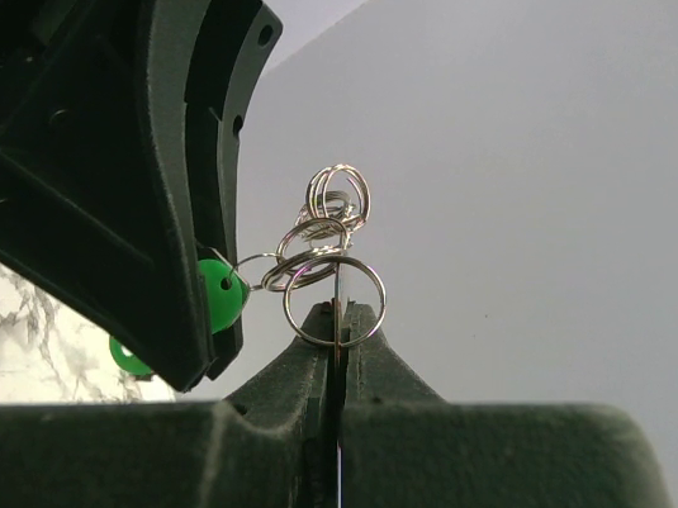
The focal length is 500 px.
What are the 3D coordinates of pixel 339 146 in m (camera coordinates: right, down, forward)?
(0.001, -0.176, 0.814)

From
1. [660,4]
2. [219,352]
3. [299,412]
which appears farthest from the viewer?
[660,4]

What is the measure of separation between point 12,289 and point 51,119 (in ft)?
2.022

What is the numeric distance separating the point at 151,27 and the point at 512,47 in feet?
2.380

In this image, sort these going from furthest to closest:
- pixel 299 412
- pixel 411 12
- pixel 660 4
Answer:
pixel 411 12
pixel 660 4
pixel 299 412

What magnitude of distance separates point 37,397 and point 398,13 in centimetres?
77.1

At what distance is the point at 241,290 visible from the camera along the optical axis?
0.158 m

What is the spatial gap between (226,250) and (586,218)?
0.582 meters

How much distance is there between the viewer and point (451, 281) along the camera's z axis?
676mm

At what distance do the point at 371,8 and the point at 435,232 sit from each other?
43.6cm

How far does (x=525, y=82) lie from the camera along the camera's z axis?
0.703 m

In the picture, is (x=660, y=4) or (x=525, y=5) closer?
(x=660, y=4)

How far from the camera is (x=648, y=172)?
60.2 cm

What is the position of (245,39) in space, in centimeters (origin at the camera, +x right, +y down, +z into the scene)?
(-3.0, -6.8, 15.9)

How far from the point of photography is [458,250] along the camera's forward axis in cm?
68.3

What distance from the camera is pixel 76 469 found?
0.103ft

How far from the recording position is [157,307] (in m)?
0.142

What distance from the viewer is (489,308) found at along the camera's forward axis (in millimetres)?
645

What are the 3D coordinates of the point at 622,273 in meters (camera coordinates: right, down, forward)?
(0.348, 0.023, 0.587)

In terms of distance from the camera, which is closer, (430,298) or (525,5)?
(430,298)

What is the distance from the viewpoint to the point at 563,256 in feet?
2.039

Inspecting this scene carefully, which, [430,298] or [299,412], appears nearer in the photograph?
[299,412]

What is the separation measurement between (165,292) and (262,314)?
2.174 feet
